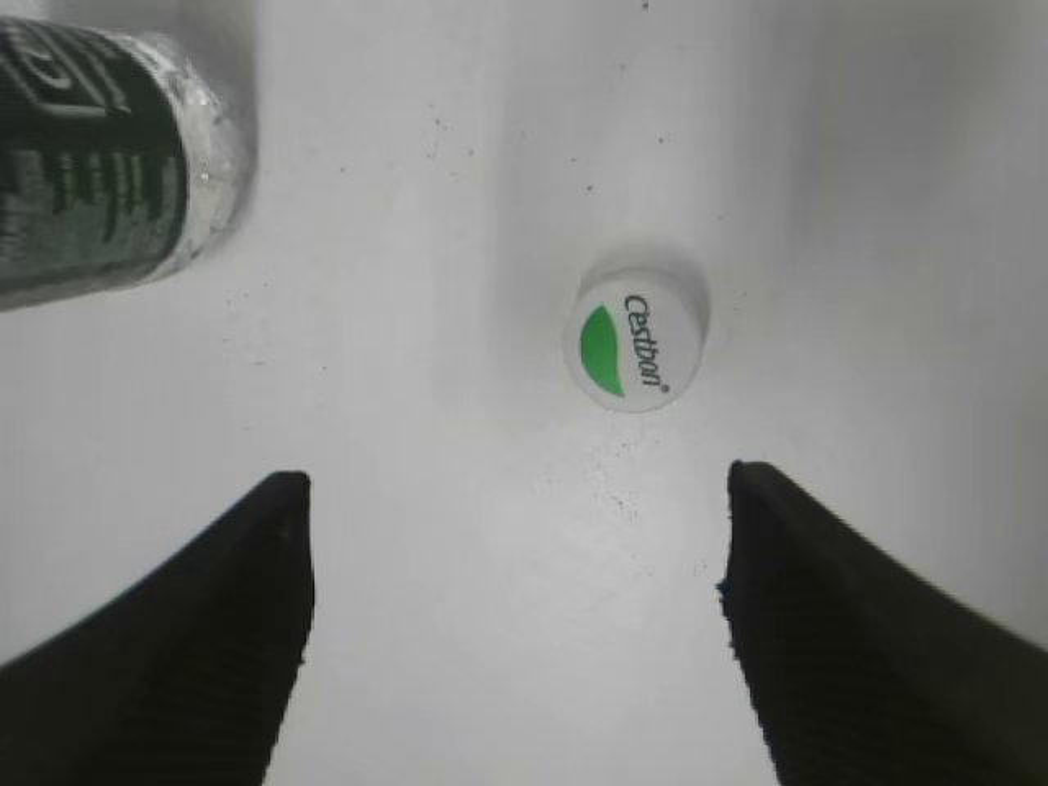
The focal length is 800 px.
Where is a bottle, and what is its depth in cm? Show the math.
Location: (125, 159)
Edges: (126, 36), (126, 285)
Span in the image = 285 - 36 = 249 px
Actual span ≈ 5.3 cm
Distance from the camera = focal length * actual span / span in the image = 800 * 5.3 / 249 = 17.0 cm
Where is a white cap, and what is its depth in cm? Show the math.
Location: (634, 336)
Edges: (634, 267), (634, 411)
Span in the image = 411 - 267 = 144 px
Actual span ≈ 3.2 cm
Distance from the camera = focal length * actual span / span in the image = 800 * 3.2 / 144 = 17.8 cm
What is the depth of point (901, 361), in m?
0.176
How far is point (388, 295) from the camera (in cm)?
20.2
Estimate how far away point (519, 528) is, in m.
0.210
